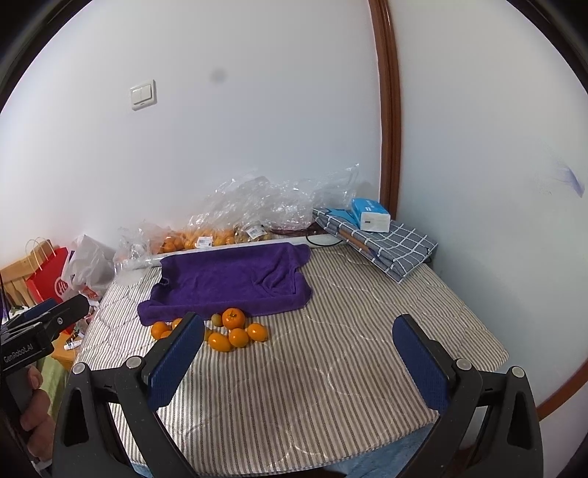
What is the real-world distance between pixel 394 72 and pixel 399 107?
0.135 meters

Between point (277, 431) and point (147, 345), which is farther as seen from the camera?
point (147, 345)

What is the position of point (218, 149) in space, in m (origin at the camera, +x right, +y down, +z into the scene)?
(-0.244, -0.310, 0.617)

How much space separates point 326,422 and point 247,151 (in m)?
0.699

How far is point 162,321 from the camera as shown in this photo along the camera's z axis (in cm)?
40.1

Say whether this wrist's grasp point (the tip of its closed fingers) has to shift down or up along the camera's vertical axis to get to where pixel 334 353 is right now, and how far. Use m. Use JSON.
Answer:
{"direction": "down", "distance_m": 0.134}

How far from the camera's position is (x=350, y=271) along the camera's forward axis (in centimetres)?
53.3

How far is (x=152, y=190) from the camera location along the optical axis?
0.619 m

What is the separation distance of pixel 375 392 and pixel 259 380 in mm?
178

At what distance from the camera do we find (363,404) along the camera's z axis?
0.262m

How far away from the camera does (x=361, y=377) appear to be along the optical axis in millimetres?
303

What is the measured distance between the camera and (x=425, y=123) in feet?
1.699

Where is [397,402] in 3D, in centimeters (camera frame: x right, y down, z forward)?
(14.6, 22.3, 25.4)

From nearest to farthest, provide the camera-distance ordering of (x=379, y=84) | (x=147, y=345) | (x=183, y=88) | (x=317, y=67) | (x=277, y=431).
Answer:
(x=277, y=431)
(x=147, y=345)
(x=183, y=88)
(x=317, y=67)
(x=379, y=84)

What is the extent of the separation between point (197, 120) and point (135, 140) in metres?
0.223

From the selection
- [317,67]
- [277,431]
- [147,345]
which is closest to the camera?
[277,431]

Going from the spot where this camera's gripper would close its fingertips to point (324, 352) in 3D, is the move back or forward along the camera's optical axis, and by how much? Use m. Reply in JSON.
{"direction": "forward", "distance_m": 0.220}

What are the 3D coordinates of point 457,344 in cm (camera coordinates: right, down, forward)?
(29.7, 17.5, 31.8)

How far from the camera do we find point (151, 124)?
0.516 metres

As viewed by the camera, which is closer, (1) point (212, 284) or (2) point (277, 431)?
(2) point (277, 431)

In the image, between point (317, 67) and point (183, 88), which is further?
point (317, 67)

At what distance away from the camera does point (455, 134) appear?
41.9 centimetres

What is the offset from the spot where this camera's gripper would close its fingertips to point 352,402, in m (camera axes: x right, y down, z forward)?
(0.078, 0.183, 0.138)

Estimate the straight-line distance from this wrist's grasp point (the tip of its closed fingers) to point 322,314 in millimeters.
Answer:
310

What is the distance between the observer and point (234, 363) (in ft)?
1.091

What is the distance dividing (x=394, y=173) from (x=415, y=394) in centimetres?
69.9

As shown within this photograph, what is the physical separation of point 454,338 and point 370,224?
376mm
